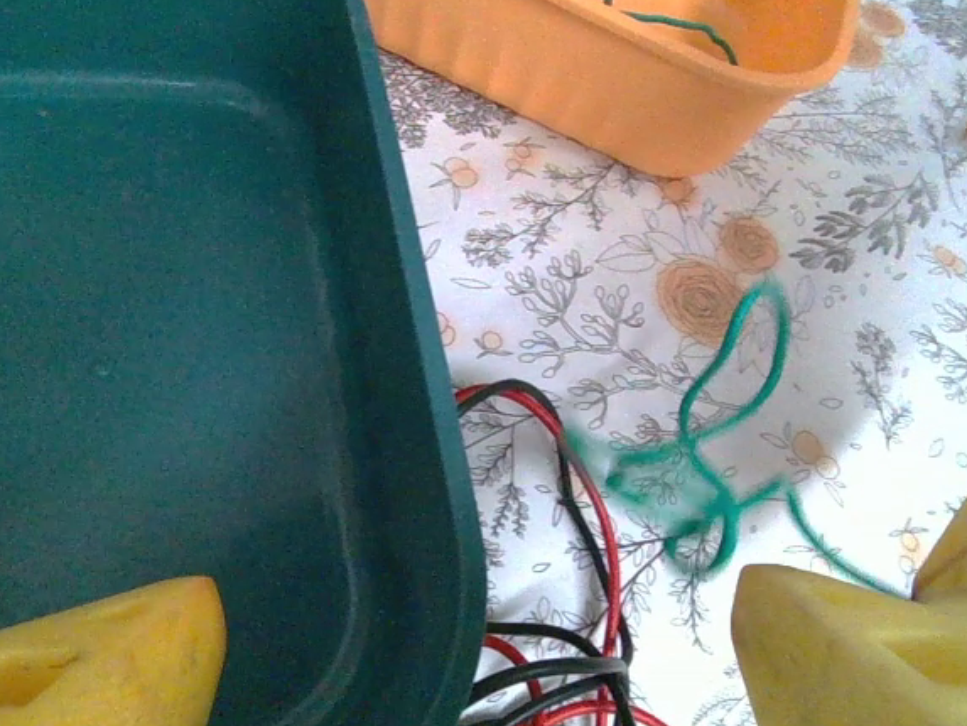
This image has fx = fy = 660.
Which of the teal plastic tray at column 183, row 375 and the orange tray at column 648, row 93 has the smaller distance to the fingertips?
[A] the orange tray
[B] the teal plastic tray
B
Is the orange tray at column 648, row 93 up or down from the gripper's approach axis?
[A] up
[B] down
A
